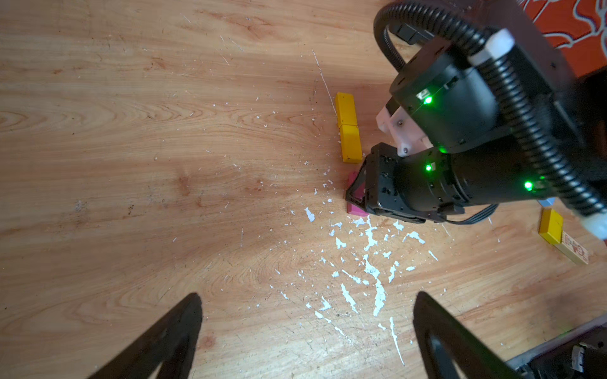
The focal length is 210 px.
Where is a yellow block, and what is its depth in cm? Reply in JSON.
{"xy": [348, 130], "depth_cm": 34.8}
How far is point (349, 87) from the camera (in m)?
0.396
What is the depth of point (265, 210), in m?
0.284
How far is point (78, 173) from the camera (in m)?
0.242
